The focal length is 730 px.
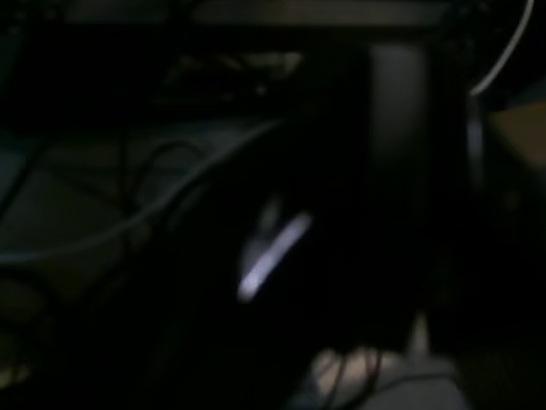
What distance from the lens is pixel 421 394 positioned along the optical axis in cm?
99.1

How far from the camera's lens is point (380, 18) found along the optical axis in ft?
2.558

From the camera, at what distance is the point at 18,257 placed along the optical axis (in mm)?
753

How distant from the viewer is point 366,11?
763 mm

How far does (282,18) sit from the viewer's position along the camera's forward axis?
28.24 inches

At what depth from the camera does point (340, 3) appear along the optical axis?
0.734m

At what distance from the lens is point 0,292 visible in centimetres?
73.6

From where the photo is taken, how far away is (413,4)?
794mm
